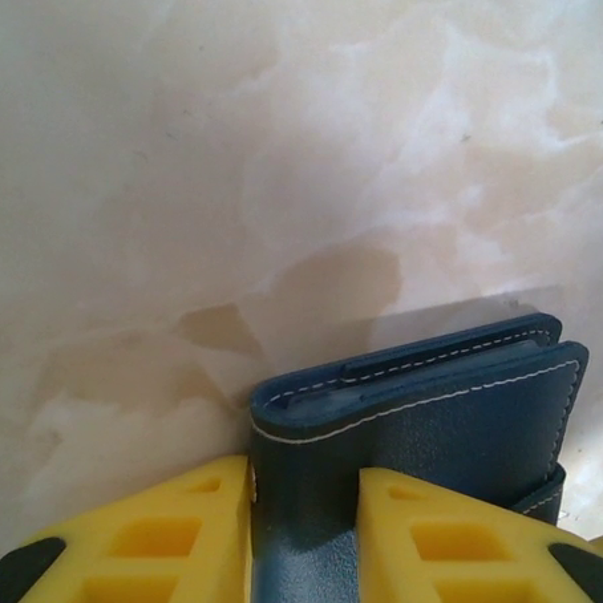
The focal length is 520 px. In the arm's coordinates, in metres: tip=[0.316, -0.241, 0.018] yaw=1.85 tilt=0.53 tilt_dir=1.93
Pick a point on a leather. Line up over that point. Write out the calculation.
Leather: pixel (462, 412)
Going straight down, the gripper lands at: (306, 487)
Gap right in the image ~ 0.027 m
Gap up in the image ~ 0.012 m
Image right, in the arm's axes = (cos(yaw), sin(yaw)) = (cos(1.85), sin(1.85)) = (-0.276, 0.961)
Image up, in the arm's axes = (-sin(yaw), cos(yaw)) = (-0.961, -0.276)
Move = gap right * image right + gap up * image up = 0.027 * (-0.276, 0.961) + 0.012 * (-0.961, -0.276) = (-0.019, 0.023) m
Goal = tip + move = (0.316, -0.241) + (-0.019, 0.023) = (0.297, -0.218) m
Length of the move = sqrt((-0.019)**2 + 0.023**2) = 0.030 m
Lined up before moving (within 0.02 m)? 0.030 >= 0.02, so no
